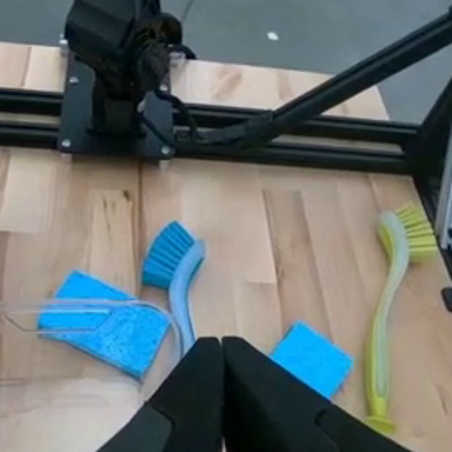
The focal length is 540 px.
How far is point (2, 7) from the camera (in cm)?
215.3
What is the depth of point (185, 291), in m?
0.503
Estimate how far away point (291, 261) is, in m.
0.557
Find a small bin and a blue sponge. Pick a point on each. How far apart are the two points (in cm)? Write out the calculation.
Small bin: at (30, 401), depth ≈ 43.8 cm
Blue sponge: at (312, 359), depth ≈ 47.9 cm
Offset in the image plane ≈ 24.1 cm
Depth offset = 47.9 - 43.8 = 4.1 cm
Straight-line distance = √(offset in the image plane² + depth offset²) = √(24.1² + 4.1²) = 24.4 cm
